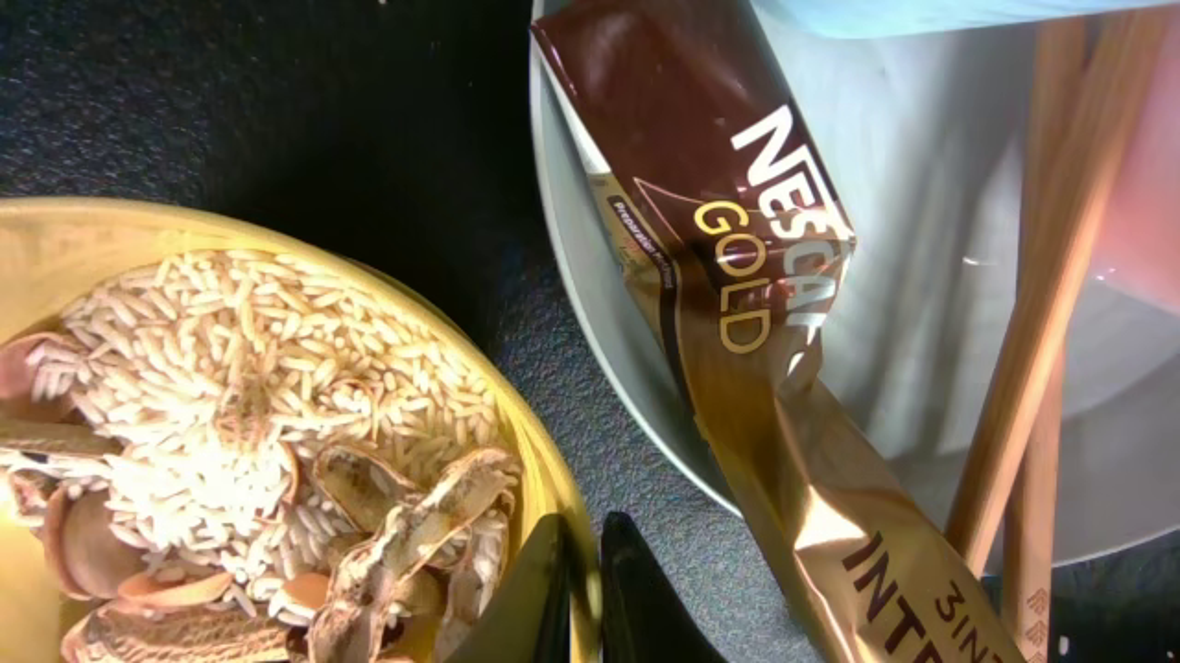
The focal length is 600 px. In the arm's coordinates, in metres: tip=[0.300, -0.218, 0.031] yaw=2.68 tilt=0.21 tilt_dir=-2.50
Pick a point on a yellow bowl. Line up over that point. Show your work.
Yellow bowl: at (483, 395)
Spot straight below the gripper: (569, 435)
Offset right in the image ≈ -0.017 m
Offset up in the image ≈ 0.016 m
Image right, in the arm's axes = (cos(yaw), sin(yaw)) = (cos(2.68), sin(2.68)) = (-0.895, 0.445)
Image up, in the arm's axes = (-sin(yaw), cos(yaw)) = (-0.445, -0.895)
Move = offset right · image right + offset up · image up = -0.017 · (-0.895, 0.445) + 0.016 · (-0.445, -0.895) = (0.008, -0.022) m
Target = tip + move = (0.300, -0.218) + (0.008, -0.022) = (0.308, -0.240) m
Length of the move = √(0.008² + (-0.022)²) = 0.023 m
Lined up already (within 0.02 m)? 0.023 ≥ 0.02, so no
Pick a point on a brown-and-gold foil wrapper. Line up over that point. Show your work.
Brown-and-gold foil wrapper: at (738, 277)
Spot straight below the gripper: (569, 435)
Offset right in the image ≈ 0.027 m
Offset up in the image ≈ 0.040 m
Image right, in the arm's axes = (cos(yaw), sin(yaw)) = (cos(2.68), sin(2.68)) = (-0.895, 0.445)
Image up, in the arm's axes = (-sin(yaw), cos(yaw)) = (-0.445, -0.895)
Move = offset right · image right + offset up · image up = 0.027 · (-0.895, 0.445) + 0.040 · (-0.445, -0.895) = (-0.042, -0.024) m
Target = tip + move = (0.300, -0.218) + (-0.042, -0.024) = (0.258, -0.242) m
Length of the move = √((-0.042)² + (-0.024)²) = 0.048 m
Lined up already (within 0.02 m)? 0.048 ≥ 0.02, so no
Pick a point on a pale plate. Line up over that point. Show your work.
Pale plate: at (922, 350)
Spot straight below the gripper: (569, 435)
Offset right in the image ≈ 0.077 m
Offset up in the image ≈ 0.020 m
Image right, in the arm's axes = (cos(yaw), sin(yaw)) = (cos(2.68), sin(2.68)) = (-0.895, 0.445)
Image up, in the arm's axes = (-sin(yaw), cos(yaw)) = (-0.445, -0.895)
Move = offset right · image right + offset up · image up = 0.077 · (-0.895, 0.445) + 0.020 · (-0.445, -0.895) = (-0.078, 0.016) m
Target = tip + move = (0.300, -0.218) + (-0.078, 0.016) = (0.222, -0.202) m
Length of the move = √((-0.078)² + 0.016²) = 0.080 m
Lined up already (within 0.02 m)? 0.080 ≥ 0.02, so no
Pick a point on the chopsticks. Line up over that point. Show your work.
Chopsticks: at (1033, 371)
Spot straight below the gripper: (569, 435)
Offset right in the image ≈ 0.080 m
Offset up in the image ≈ 0.024 m
Image right, in the arm's axes = (cos(yaw), sin(yaw)) = (cos(2.68), sin(2.68)) = (-0.895, 0.445)
Image up, in the arm's axes = (-sin(yaw), cos(yaw)) = (-0.445, -0.895)
Move = offset right · image right + offset up · image up = 0.080 · (-0.895, 0.445) + 0.024 · (-0.445, -0.895) = (-0.082, 0.014) m
Target = tip + move = (0.300, -0.218) + (-0.082, 0.014) = (0.218, -0.204) m
Length of the move = √((-0.082)² + 0.014²) = 0.083 m
Lined up already (within 0.02 m)? 0.083 ≥ 0.02, so no
